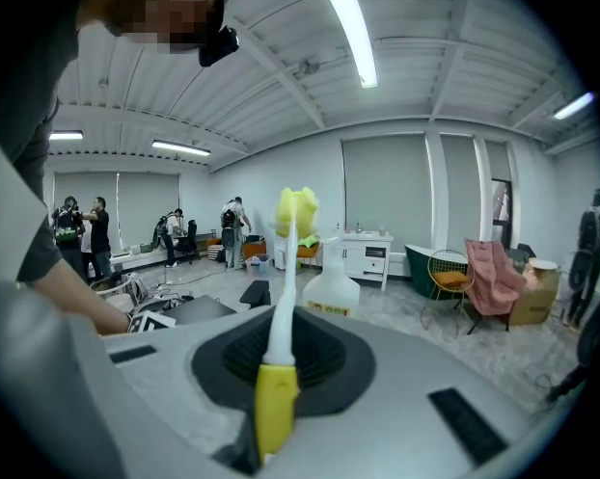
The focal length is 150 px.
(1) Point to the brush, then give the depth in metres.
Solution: (284,318), 0.1 m
